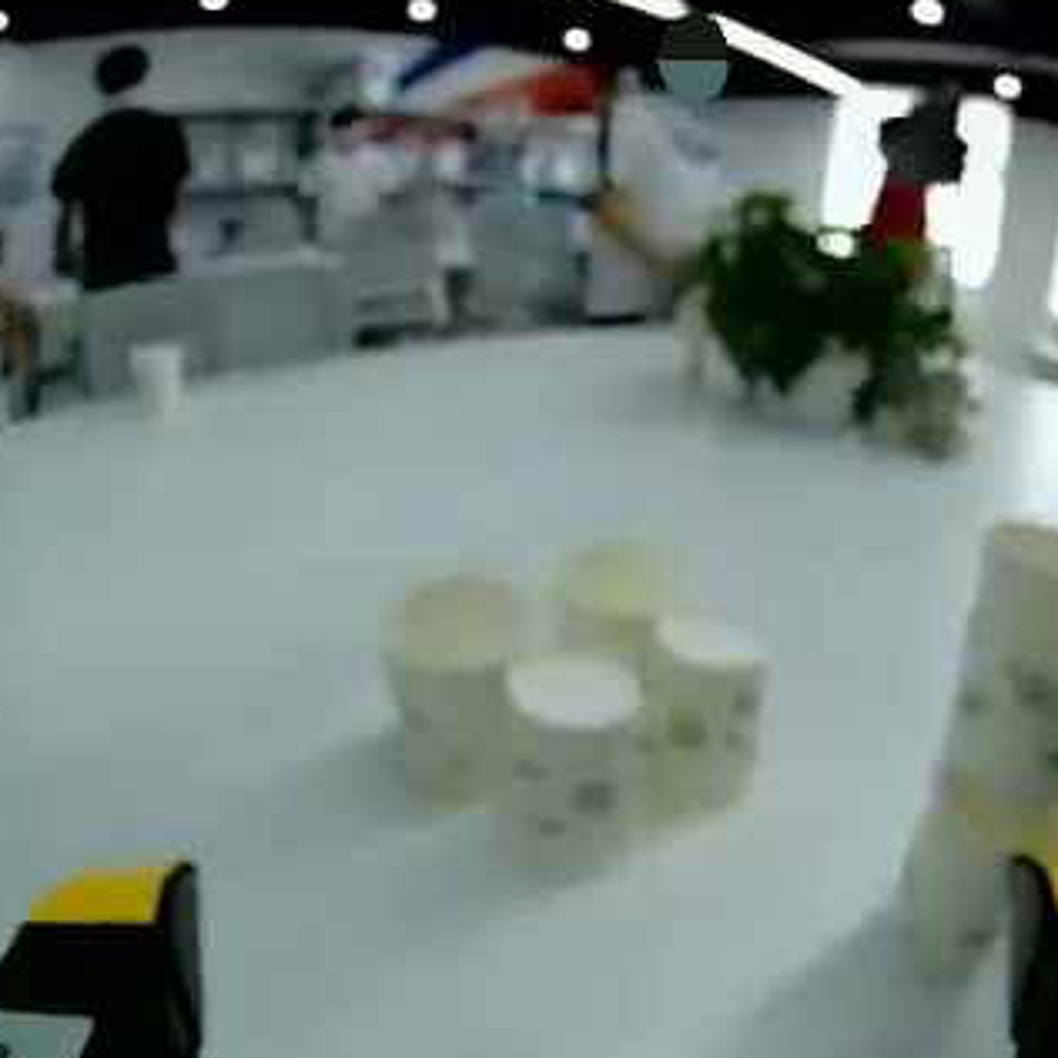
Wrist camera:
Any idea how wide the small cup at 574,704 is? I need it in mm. 46 mm.
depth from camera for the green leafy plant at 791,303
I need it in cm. 78.9 cm.
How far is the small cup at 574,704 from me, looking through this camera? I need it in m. 0.262 m.
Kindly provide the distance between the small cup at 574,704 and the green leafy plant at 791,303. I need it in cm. 68.9 cm.
